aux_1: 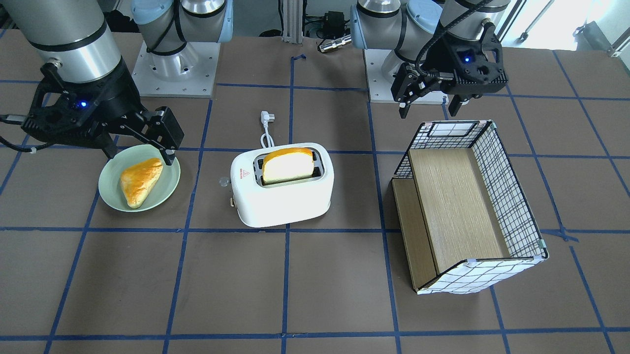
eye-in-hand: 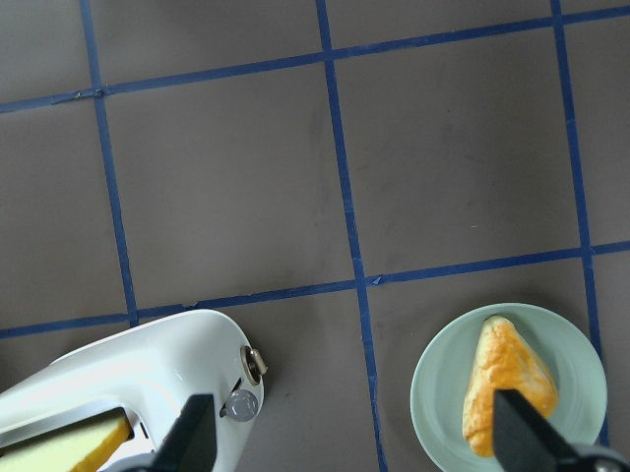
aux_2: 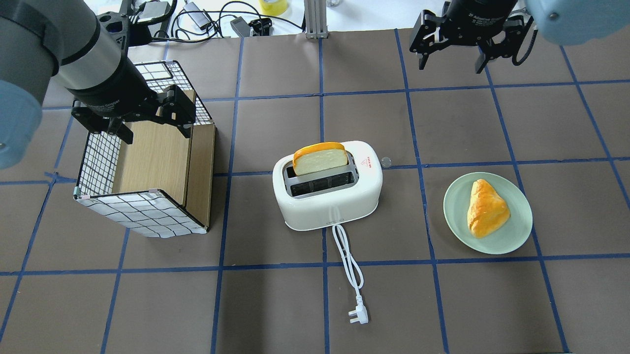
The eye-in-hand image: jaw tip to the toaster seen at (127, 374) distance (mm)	230
